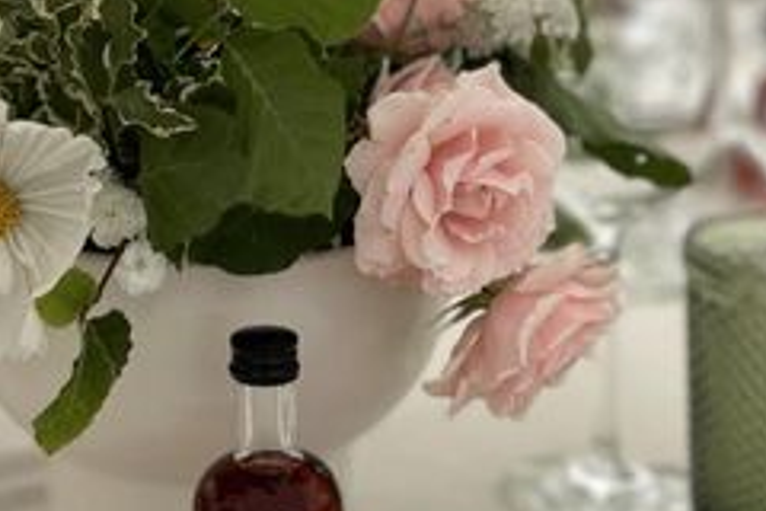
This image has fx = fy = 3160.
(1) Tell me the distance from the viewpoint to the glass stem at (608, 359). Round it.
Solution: 103 centimeters
